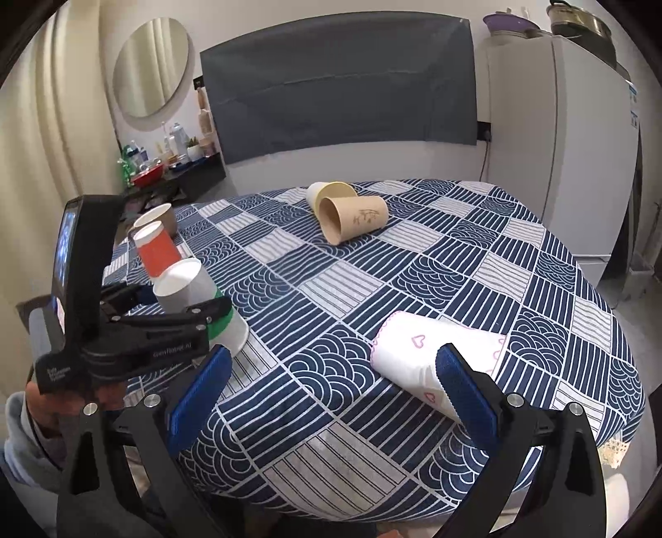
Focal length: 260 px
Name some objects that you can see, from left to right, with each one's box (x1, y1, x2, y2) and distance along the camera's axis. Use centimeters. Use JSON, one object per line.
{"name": "beige paper cup", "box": [129, 203, 177, 238], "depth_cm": 43.8}
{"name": "red paper cup", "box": [133, 221, 182, 279], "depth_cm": 31.8}
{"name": "beige paper cup", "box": [307, 182, 357, 218], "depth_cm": 39.3}
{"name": "brown paper cup", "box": [318, 196, 389, 245], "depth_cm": 32.6}

